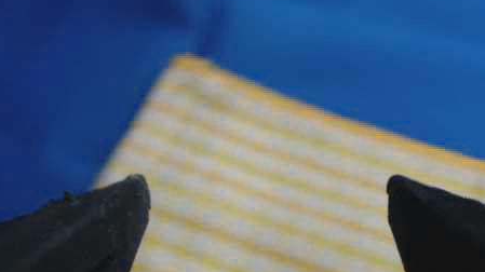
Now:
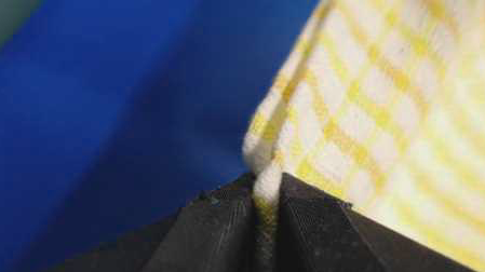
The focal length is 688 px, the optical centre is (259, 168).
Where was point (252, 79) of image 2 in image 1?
[109, 106]
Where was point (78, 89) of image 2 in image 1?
out of view
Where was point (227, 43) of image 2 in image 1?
[89, 80]
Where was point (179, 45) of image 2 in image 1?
[51, 85]
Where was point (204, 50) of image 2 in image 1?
[71, 86]
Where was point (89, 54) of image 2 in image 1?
out of view
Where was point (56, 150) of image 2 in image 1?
out of view
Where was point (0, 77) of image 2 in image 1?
out of view
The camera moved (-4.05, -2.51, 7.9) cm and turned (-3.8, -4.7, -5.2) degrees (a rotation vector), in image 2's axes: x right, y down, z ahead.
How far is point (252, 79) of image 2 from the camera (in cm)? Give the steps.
In image 1: (109, 106)
Lens distortion: small
Without the rotation = (109, 106) rotated by (3.8, 4.7, 5.2) degrees = (174, 50)
Parallax in x = 174 - 252 = -78 px
Pixels from centre = 174 - 259 = -85 px
Depth = (focal length × move right - pixels from centre × move ahead) / parallax = (688 × (-4.05) - (-85) × 7.9) / (-78) = (-2786.4 - (-671.5)) / (-78) = -2114.9 / (-78) = 27.1 cm
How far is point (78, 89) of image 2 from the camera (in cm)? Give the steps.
In image 1: out of view, so can't triangulate
Estimated depth ≈ 27.2 cm
